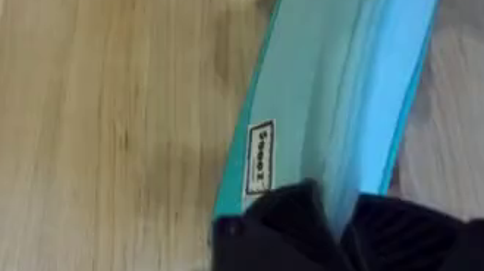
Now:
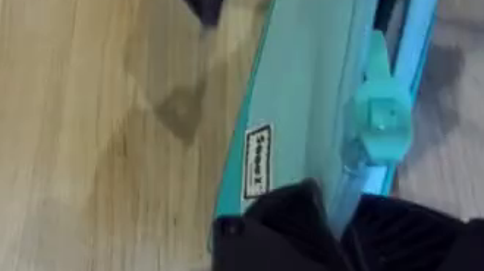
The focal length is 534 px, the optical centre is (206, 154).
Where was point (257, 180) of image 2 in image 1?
[259, 176]
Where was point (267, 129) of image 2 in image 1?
[270, 125]
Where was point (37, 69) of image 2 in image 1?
[39, 64]
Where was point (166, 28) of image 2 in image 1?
[168, 24]
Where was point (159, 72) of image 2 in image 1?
[160, 68]
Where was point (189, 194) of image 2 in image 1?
[191, 189]
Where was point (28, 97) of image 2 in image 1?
[30, 92]
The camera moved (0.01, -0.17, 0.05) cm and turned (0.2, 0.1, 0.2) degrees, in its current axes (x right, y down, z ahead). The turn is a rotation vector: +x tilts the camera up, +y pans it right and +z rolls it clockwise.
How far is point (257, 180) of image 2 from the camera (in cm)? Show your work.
In image 1: (259, 176)
Lens distortion: small
Without the rotation = (259, 176) rotated by (-0.2, -0.1, -0.2) degrees = (258, 178)
Disparity in y = 178 - 180 = -2 px, too small to triangulate
Estimated depth ≈ 22.1 cm
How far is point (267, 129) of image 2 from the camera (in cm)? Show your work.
In image 1: (270, 125)
Lens distortion: small
Without the rotation = (270, 125) rotated by (-0.2, -0.1, -0.2) degrees = (269, 127)
Disparity in x = 269 - 267 = 2 px, too small to triangulate
Estimated depth ≈ 22.6 cm
